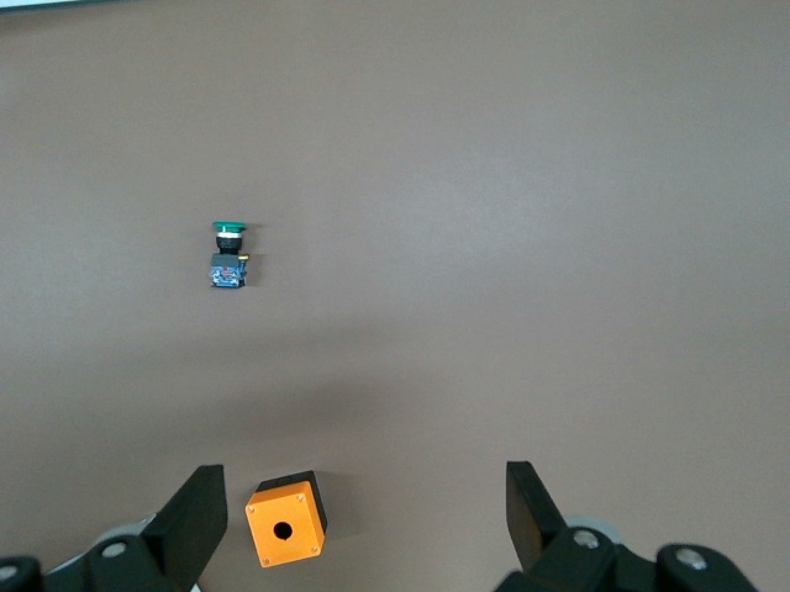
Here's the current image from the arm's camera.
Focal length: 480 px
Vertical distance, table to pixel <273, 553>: 6 centimetres
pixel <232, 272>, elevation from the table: 3 centimetres
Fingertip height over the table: 43 centimetres
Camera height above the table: 59 centimetres
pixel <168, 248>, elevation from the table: 0 centimetres
